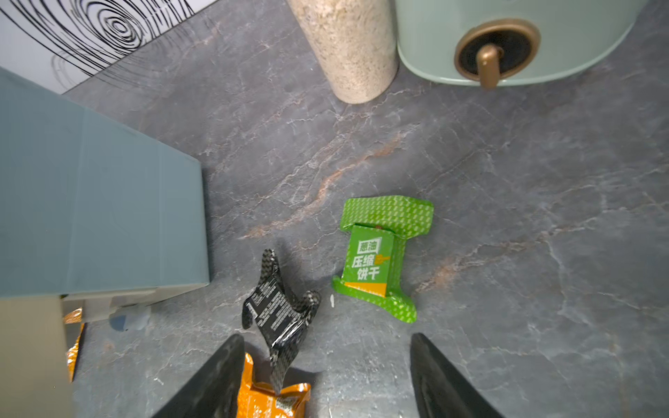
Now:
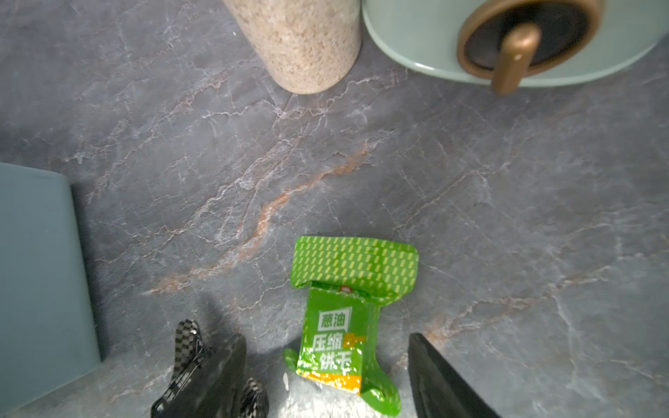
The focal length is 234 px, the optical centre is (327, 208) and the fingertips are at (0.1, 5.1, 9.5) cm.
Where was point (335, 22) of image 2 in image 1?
[377, 54]
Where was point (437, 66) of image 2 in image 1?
[446, 76]
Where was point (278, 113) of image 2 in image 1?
[337, 117]
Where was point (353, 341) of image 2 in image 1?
[381, 260]
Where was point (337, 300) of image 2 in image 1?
[371, 233]
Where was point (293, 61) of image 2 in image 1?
[350, 80]
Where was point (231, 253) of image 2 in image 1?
[299, 211]
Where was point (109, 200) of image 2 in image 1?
[223, 178]
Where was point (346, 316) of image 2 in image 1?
[377, 243]
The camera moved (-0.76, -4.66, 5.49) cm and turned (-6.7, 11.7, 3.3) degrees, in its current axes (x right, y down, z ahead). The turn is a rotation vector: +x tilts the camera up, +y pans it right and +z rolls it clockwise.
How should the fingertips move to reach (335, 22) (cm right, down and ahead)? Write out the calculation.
Same point in image 1: (377, 54)
Lens distortion: small, but non-square pixels can throw off triangulation
Depth ≈ 10.8 cm
Right of the camera ≈ 0.4 cm
Down from the camera ≈ -8.0 cm
From the fingertips = (right, down, depth) - fingertips = (0.4, -8.0, 10.8) - (0.1, 5.1, 9.5) = (0.3, -13.1, 1.3) cm
Between the fingers? no
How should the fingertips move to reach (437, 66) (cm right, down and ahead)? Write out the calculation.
Same point in image 1: (446, 76)
Lens distortion: small
Without the rotation = (446, 76) rotated by (6.7, -11.7, -3.3) degrees = (389, 44)
Disparity in x = 389 - 437 = -48 px
Pixels from centre = 389 - 327 = 62 px
Depth = (focal length × move right - pixels from centre × move ahead) / disparity = (234 × (-0.76) - 62 × 5.49) / (-48) = (-177.84 - 340.38) / (-48) = -518.22 / (-48) = 10.8 cm
Right of the camera ≈ 5.1 cm
Down from the camera ≈ -6.1 cm
From the fingertips = (right, down, depth) - fingertips = (5.1, -6.1, 10.8) - (0.1, 5.1, 9.5) = (5.0, -11.2, 1.3) cm
Between the fingers? no
